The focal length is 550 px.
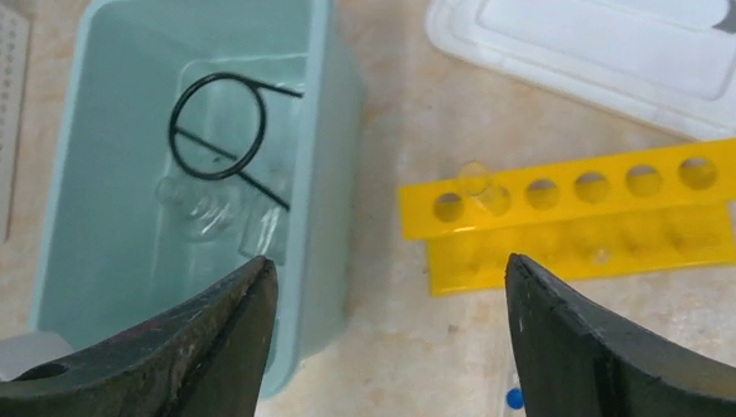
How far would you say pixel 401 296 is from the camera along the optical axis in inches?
18.44

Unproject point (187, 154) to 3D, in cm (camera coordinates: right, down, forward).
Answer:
(-17.5, -5.3, 54.3)

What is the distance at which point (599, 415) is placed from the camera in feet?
0.268

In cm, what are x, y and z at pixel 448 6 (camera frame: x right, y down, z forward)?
(7.3, -18.3, 48.4)

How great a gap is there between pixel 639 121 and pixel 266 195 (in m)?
0.334

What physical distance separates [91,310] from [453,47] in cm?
36.6

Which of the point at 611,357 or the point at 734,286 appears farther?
the point at 734,286

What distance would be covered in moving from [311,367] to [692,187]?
1.097 ft

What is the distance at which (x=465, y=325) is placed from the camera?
447 millimetres

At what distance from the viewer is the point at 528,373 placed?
0.125 meters

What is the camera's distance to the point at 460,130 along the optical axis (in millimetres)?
472

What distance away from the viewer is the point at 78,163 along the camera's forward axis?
43.3 centimetres

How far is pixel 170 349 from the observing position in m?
0.086

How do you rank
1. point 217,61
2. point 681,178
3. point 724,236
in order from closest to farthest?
point 681,178
point 724,236
point 217,61

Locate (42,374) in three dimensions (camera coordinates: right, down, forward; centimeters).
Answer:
(-4.4, 2.3, 7.8)

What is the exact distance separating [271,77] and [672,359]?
47.6 cm

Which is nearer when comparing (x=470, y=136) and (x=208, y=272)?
(x=470, y=136)

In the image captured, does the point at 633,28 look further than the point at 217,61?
No

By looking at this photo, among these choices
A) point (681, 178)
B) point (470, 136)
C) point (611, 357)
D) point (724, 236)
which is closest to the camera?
point (611, 357)

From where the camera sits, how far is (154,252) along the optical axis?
0.502 meters

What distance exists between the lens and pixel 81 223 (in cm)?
43.3

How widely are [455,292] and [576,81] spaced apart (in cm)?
20.2

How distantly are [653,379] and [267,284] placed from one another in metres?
0.097
